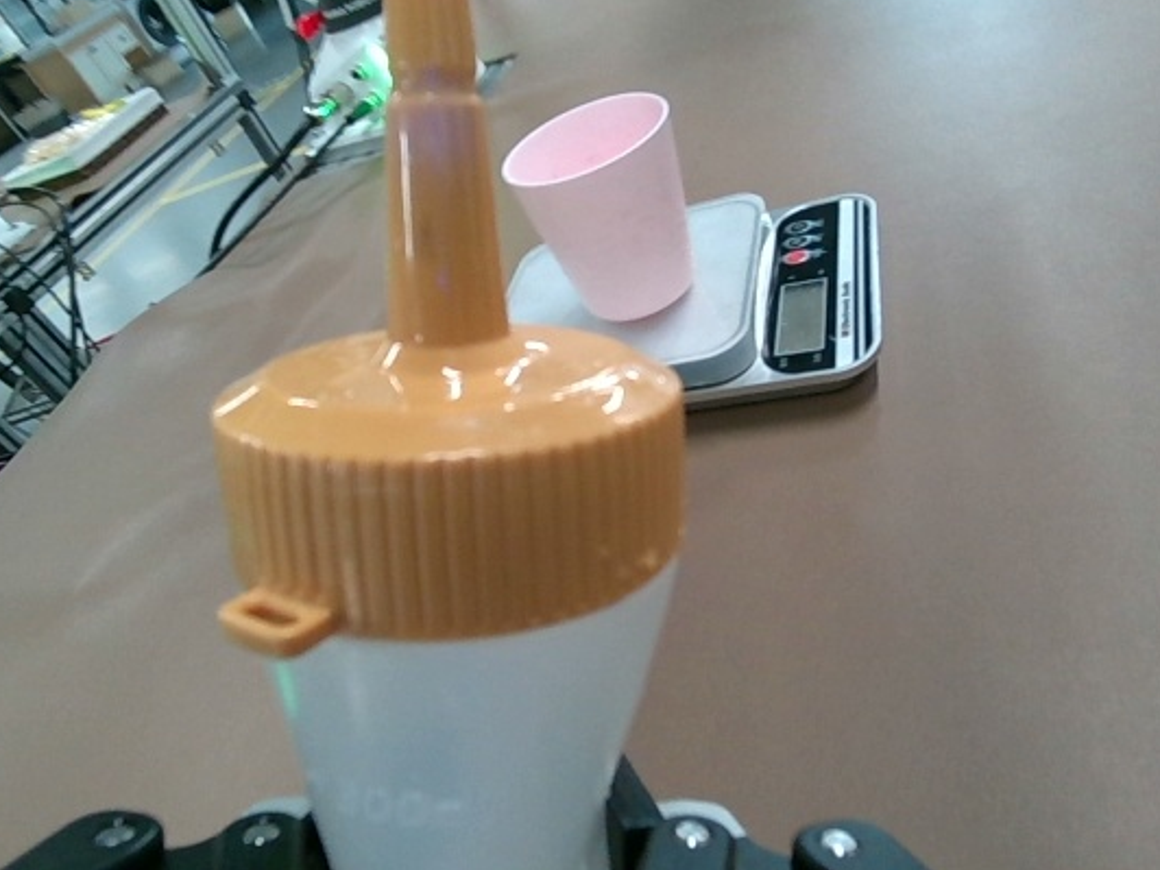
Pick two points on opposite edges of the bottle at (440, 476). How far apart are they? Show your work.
Actual size ≈ 4.4 cm
Opposite edges: (221, 476), (683, 476)
Size in pixels = 683 − 221 = 462 px
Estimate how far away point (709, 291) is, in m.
0.401
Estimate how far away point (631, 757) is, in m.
0.285
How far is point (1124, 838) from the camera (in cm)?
21.4
